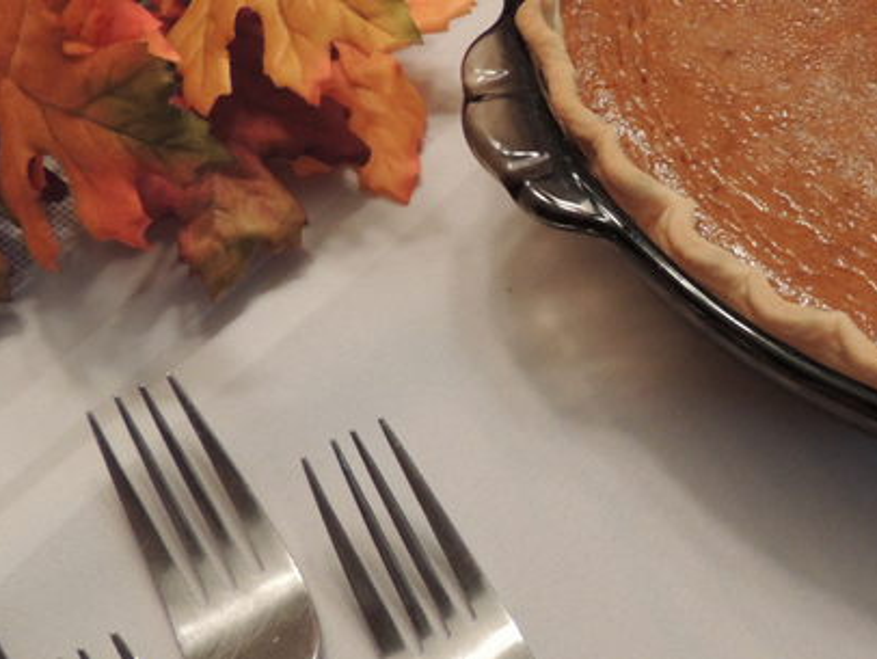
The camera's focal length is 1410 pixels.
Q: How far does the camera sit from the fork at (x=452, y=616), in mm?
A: About 288 millimeters.
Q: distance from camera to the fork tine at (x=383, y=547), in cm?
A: 29.3 centimeters.
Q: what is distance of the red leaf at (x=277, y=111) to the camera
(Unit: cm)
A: It's roughly 33.8 centimeters from the lens.
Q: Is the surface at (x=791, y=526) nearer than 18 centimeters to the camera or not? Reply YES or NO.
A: NO.
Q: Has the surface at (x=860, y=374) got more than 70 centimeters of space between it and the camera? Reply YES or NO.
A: NO.
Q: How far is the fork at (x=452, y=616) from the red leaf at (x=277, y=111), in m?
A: Just about 0.129 meters.
